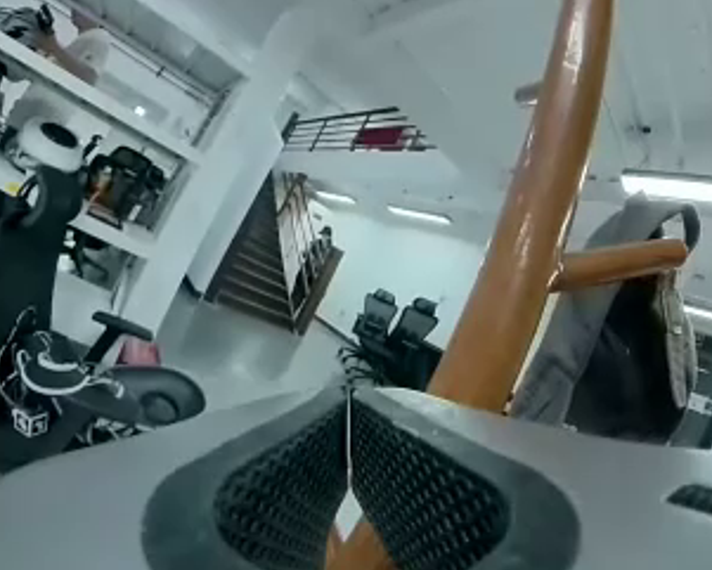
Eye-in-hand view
**Between the cap seen at (630, 355) and the surface at (540, 195), what's the distance? No need to be exact.**
approximately 20 cm

**Does the cap seen at (630, 355) or the pole seen at (547, 209) sit farther from the camera?**
the cap

**the surface at (658, 152) vs the surface at (422, 351), which is further away**
the surface at (422, 351)

**Compared to the surface at (519, 251), how much farther from the lens is the surface at (408, 268)? No need to be exact.**
approximately 517 cm

**Depth to the surface at (540, 195), please. No need to be exact.**
approximately 14 cm

**Compared with the surface at (578, 315), is the surface at (124, 20) farther from the camera?**
yes

